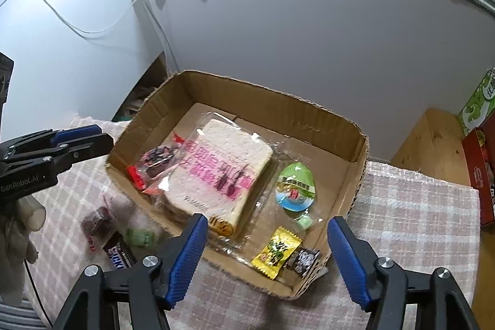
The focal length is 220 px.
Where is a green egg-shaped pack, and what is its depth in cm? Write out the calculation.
Pixel: (294, 186)
Endpoints: (295, 162), (295, 213)
Size in the image = 213 - 162 = 51 px
True size ~ 5.2 cm
Distance from the camera = focal length * true size / size in the image = 220 * 5.2 / 51 = 22.4 cm
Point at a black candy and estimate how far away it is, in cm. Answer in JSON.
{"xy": [305, 259], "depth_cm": 16.7}
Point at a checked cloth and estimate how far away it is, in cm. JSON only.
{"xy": [422, 214], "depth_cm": 20.3}
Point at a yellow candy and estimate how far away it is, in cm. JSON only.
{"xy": [277, 251], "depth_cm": 19.2}
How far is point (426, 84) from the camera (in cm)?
50.4
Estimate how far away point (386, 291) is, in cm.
5.6
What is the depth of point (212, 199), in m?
0.197
